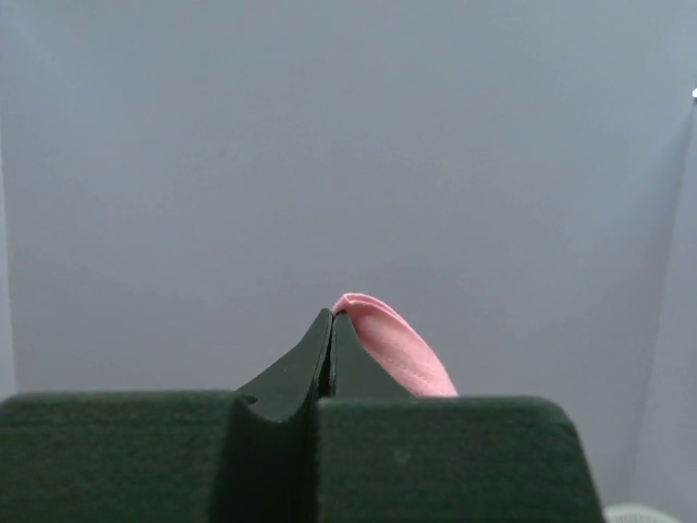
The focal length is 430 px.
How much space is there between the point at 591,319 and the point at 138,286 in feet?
2.761

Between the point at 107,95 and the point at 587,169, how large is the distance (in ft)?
2.664

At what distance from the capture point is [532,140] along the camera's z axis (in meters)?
0.757

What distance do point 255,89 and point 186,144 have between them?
12.8 cm

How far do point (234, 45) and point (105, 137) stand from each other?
0.731 feet

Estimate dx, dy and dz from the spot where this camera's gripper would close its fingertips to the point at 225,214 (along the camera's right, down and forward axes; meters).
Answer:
(-0.183, -0.096, 0.489)

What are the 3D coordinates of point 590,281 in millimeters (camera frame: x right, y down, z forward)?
(477, 28, 846)

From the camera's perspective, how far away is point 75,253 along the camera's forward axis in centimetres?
59.3

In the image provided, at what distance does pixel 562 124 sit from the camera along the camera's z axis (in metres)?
0.769

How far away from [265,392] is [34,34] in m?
0.688

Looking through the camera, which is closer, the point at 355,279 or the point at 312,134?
the point at 312,134

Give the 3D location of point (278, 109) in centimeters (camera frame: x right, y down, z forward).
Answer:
(-11.0, -23.6, 63.5)

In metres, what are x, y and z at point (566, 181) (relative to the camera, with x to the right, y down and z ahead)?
(0.401, -0.161, 0.790)

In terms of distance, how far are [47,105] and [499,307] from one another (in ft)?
2.548

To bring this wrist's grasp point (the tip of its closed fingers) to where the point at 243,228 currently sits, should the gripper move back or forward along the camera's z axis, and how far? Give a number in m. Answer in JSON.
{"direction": "forward", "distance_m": 0.499}

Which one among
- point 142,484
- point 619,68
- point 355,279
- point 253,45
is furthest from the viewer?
point 619,68

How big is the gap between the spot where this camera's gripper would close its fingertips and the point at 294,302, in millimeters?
548

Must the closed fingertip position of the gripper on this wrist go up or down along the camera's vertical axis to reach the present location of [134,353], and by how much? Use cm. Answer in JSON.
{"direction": "down", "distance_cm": 11.3}

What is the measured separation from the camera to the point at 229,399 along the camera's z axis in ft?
0.120

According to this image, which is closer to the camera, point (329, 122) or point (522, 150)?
point (329, 122)

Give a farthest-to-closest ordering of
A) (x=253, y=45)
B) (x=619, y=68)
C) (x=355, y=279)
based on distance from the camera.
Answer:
(x=619, y=68)
(x=355, y=279)
(x=253, y=45)

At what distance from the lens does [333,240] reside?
689 mm

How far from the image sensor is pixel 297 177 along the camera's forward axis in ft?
2.159

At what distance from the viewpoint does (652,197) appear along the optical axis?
85.4cm

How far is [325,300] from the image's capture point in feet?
2.303

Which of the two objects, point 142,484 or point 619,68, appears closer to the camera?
point 142,484

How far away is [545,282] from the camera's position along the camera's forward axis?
32.13 inches
